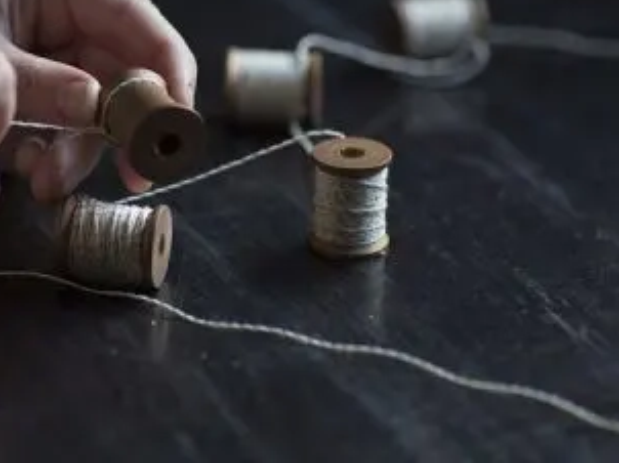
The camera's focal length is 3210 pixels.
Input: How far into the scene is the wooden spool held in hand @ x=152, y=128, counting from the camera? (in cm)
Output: 91.5 cm
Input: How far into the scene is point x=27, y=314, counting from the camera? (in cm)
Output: 92.7 cm
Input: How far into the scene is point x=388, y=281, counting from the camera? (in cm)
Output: 93.9 cm
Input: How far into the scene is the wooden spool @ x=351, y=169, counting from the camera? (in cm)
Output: 94.1 cm
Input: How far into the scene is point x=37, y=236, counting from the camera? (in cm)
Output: 96.6 cm
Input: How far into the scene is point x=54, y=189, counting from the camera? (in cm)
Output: 97.1 cm
